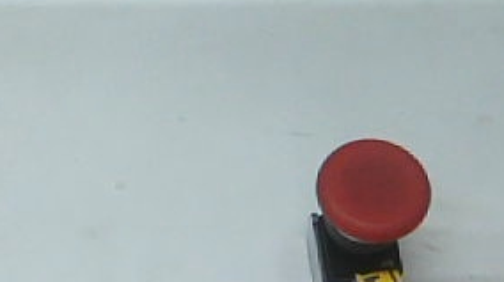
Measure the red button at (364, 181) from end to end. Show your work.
Actual size: about 3.6 cm
Opposite edges: (334, 151), (412, 229)
Size in pixels = sqrt((412 - 334)^2 + (229 - 151)^2) = 110 px
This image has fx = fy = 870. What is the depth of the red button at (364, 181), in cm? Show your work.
Depth = focal length * actual size / size in pixels = 870 * 3.6 / 110 = 28.5 cm
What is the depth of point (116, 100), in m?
0.39
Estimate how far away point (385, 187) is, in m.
0.28
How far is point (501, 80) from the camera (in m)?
0.39
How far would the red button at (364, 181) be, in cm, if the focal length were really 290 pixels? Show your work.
Depth = focal length * actual size / size in pixels = 290 * 3.6 / 110 = 9.5 cm
